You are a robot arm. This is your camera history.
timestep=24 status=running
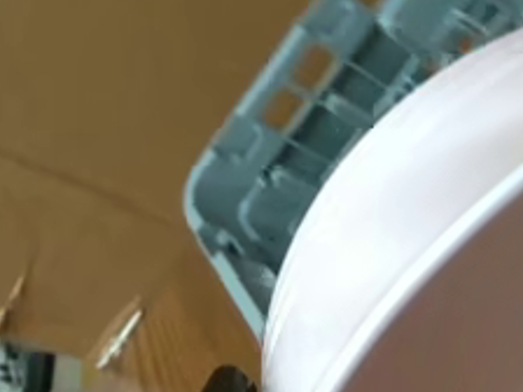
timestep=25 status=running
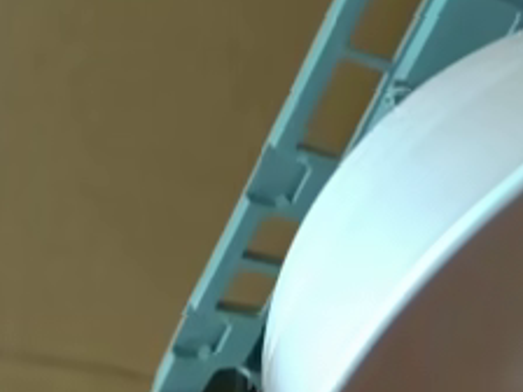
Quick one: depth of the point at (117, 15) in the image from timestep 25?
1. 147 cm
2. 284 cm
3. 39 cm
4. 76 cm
3
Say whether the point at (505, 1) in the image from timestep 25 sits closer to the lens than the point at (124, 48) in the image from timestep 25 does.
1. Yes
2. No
1
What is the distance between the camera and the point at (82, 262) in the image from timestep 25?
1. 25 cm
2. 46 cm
2
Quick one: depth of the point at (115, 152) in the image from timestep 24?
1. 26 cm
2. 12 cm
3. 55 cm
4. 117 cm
3
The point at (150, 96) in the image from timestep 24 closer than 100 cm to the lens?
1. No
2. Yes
2
